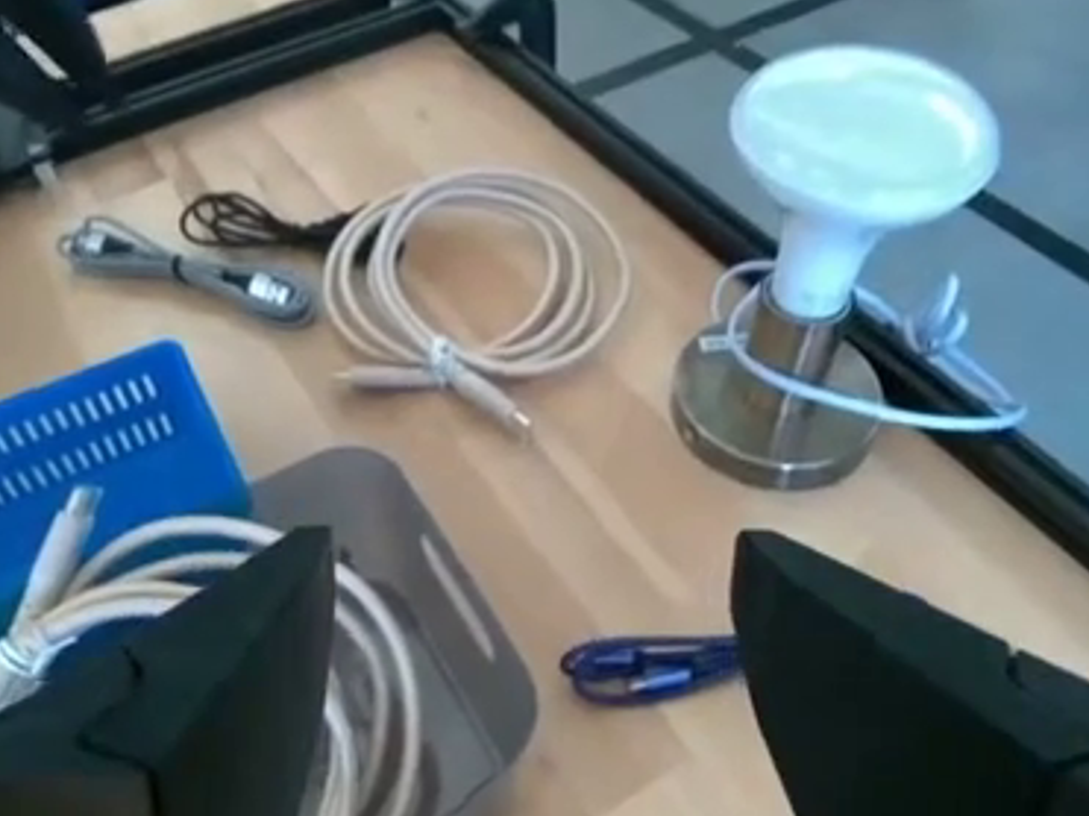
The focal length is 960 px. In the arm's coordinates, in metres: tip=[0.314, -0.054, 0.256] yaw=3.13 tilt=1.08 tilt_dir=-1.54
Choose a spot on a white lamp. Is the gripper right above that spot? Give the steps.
White lamp: pixel (840, 236)
Going straight down, the gripper lands: below the picture
Offset right in the picture ≈ 0.124 m
Offset up in the picture ≈ 0.226 m
Picture right, in the arm's axes = (cos(yaw), sin(yaw)) = (cos(3.13), sin(3.13)) = (-1.000, 0.012)
Picture up, in the arm's axes = (-sin(yaw), cos(yaw)) = (-0.012, -1.000)
Move = offset right × picture right + offset up × picture up = 0.124 × (-1.000, 0.012) + 0.226 × (-0.012, -1.000) = (-0.127, -0.225) m
Goal = tip + move = (0.314, -0.054) + (-0.127, -0.225) = (0.187, -0.279) m
Length of the move = √((-0.127)² + (-0.225)²) = 0.258 m
Lined up (within 0.02 m)? 0.258 ≥ 0.02, so no
